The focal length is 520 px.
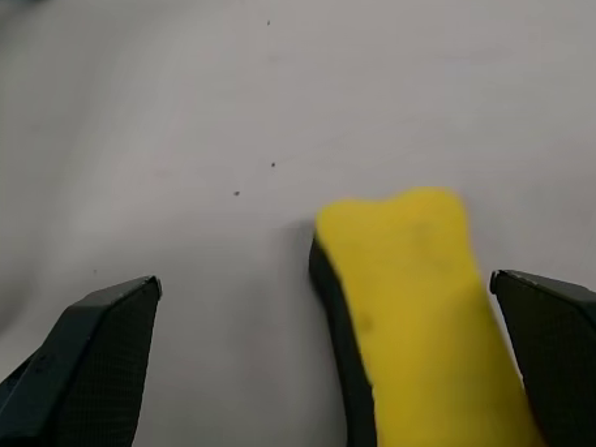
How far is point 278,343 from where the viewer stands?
117 millimetres

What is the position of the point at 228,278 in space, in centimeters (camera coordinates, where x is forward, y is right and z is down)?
(12.6, -1.7, 1.4)

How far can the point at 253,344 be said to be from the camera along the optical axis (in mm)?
117

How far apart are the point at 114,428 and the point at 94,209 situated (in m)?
0.078

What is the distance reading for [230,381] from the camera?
11.1cm

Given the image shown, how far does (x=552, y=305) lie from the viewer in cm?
8.2

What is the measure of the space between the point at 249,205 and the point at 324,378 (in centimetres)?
5.1

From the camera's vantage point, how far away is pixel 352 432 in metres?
0.103

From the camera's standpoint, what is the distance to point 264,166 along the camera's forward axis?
147mm

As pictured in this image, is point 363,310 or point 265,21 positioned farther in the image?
point 265,21

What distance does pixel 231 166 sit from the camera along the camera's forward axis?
0.483 ft

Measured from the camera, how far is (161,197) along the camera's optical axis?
5.53 inches

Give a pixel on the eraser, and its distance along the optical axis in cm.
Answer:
[434,342], 9.8 cm

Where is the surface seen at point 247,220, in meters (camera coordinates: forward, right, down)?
(0.137, -0.014, -0.001)

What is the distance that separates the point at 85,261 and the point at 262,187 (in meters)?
0.051

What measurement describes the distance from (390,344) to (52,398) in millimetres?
61

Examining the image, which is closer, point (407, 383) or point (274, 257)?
point (407, 383)

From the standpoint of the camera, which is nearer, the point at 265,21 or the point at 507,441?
the point at 507,441
